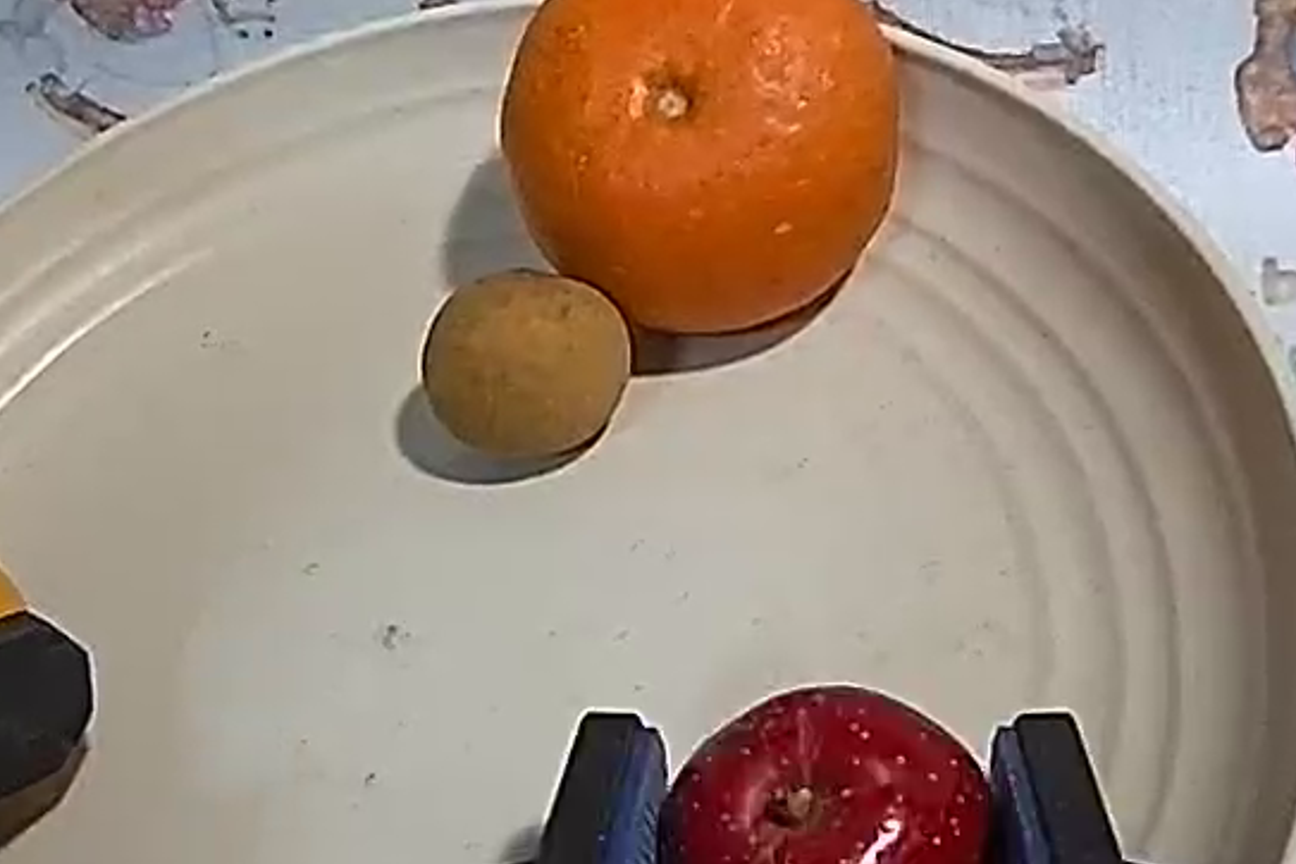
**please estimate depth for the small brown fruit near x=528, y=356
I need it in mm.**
The depth is 164 millimeters.

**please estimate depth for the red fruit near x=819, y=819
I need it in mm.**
The depth is 108 millimeters.

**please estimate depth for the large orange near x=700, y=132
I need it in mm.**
The depth is 165 millimeters.

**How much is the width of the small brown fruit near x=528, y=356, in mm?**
Close to 24 millimeters.

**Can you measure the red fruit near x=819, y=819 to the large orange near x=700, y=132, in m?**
roughly 0.085 meters

